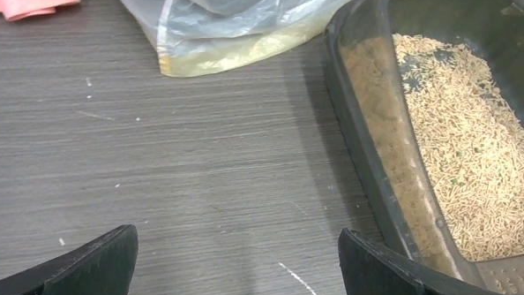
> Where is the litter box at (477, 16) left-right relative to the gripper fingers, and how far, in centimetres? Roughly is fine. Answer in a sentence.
Measured sideways from the fingers, the position of the litter box is 27 cm to the right.
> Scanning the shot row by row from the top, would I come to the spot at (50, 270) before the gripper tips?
No.
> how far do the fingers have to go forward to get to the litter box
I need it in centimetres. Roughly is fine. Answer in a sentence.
The along-axis distance from the fingertips to the litter box works out to 33 cm.
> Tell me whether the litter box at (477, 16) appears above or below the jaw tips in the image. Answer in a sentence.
The litter box at (477, 16) appears above the jaw tips in the image.
